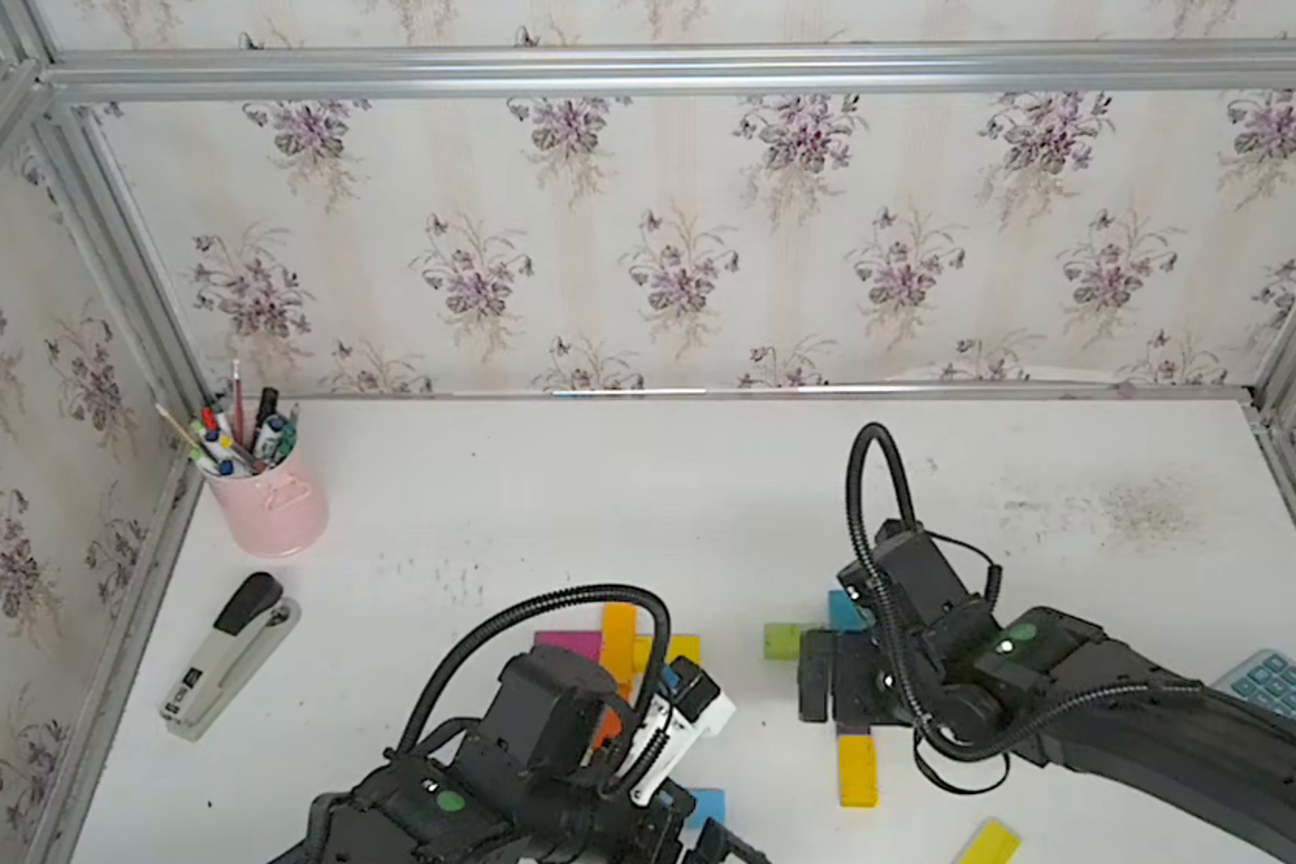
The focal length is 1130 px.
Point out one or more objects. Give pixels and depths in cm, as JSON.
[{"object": "pink metal pen bucket", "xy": [280, 512], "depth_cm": 104.6}]
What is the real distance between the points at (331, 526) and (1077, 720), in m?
0.789
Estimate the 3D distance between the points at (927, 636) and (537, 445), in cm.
66.6
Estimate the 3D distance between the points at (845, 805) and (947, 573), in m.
0.326
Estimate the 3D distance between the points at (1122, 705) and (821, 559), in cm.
54.1
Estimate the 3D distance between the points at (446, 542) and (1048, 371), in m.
0.690
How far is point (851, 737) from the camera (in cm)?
96.3
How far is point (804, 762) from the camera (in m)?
0.959
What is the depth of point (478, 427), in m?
1.249
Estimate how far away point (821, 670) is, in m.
0.814
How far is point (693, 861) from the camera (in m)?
0.697
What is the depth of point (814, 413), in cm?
126.7
